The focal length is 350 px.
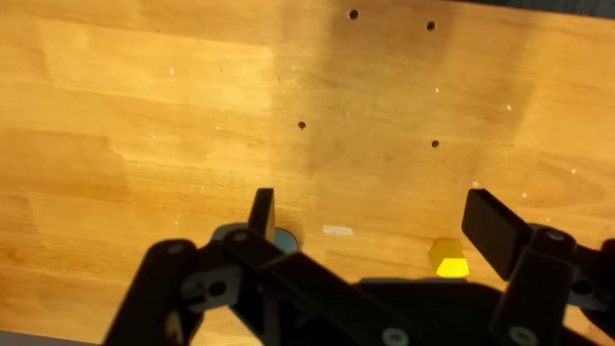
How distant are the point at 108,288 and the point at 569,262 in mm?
630

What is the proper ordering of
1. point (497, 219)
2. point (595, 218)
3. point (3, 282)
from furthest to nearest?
point (3, 282)
point (595, 218)
point (497, 219)

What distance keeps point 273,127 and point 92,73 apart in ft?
0.737

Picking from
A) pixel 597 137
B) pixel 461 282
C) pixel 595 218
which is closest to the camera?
pixel 461 282

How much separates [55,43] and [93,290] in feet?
1.241

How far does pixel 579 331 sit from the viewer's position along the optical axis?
0.533 metres

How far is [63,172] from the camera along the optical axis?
1.581 ft

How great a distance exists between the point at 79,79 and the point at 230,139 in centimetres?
19.2

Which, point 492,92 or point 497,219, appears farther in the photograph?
point 492,92

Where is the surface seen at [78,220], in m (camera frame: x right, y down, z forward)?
(-0.336, 0.067, 0.514)

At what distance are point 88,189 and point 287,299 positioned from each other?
0.502 metres

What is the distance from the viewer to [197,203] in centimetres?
48.5

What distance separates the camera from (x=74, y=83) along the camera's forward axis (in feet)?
1.406

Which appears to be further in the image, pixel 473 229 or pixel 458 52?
pixel 458 52

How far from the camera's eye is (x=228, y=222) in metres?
0.493

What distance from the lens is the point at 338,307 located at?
7.6 cm

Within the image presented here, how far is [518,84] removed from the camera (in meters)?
0.385

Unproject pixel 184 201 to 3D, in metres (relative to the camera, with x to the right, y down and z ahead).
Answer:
(-0.172, 0.036, 0.485)

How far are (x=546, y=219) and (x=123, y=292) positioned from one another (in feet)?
2.054

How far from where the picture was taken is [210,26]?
388 mm

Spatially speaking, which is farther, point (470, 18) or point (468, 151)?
point (468, 151)

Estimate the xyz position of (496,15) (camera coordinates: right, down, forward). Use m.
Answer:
(0.190, -0.163, 0.359)

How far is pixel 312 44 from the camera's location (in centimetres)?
38.7
